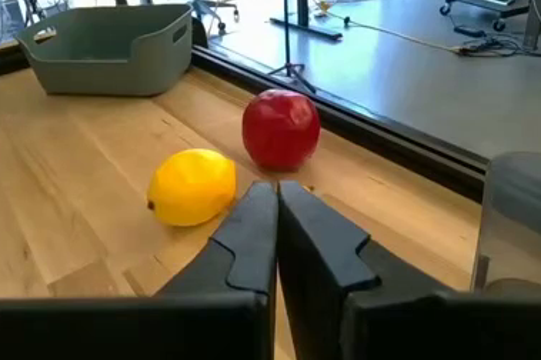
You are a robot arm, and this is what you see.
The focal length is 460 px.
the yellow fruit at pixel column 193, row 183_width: 2.4 inches.
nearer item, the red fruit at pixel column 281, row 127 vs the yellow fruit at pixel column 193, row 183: The yellow fruit.
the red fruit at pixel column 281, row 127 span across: 2.5 inches.
